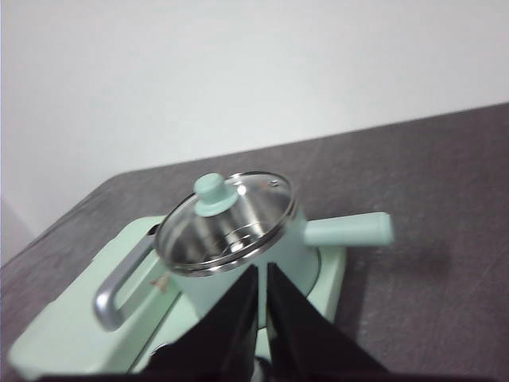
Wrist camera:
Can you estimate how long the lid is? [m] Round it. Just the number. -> 0.15
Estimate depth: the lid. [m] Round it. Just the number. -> 0.37
